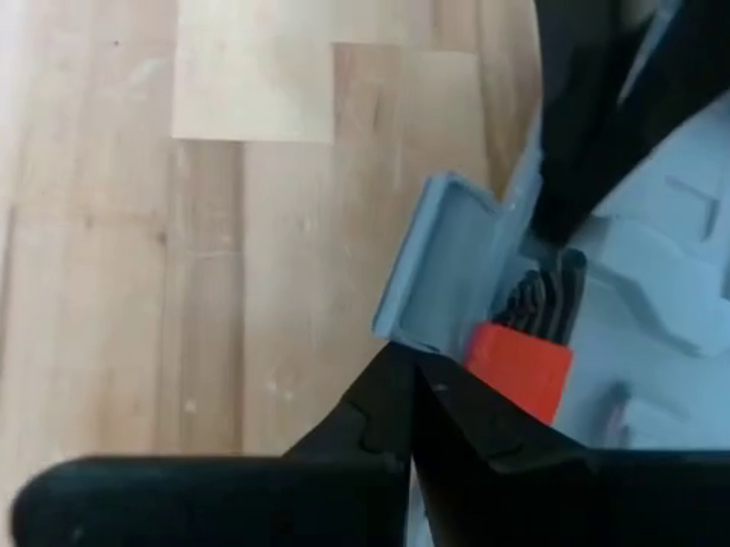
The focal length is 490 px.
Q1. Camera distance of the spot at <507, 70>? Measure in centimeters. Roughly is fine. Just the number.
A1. 16

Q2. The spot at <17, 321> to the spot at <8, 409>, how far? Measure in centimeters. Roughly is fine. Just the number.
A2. 2

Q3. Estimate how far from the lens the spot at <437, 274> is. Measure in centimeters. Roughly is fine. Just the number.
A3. 12

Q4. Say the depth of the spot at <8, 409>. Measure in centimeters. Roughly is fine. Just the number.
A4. 12

